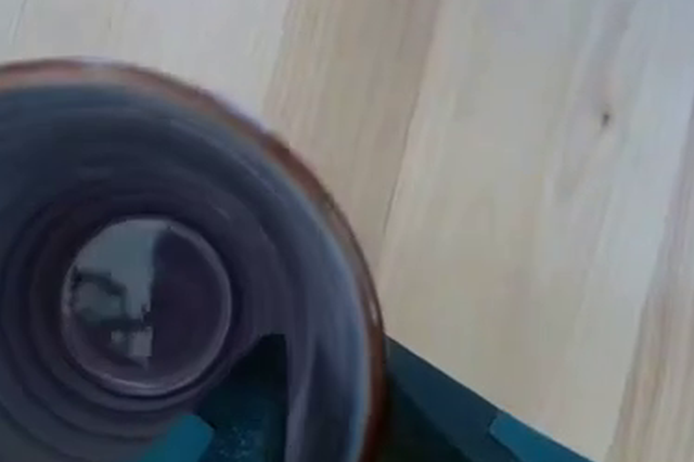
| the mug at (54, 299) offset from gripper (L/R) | left: 70mm |
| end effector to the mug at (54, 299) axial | 59mm |
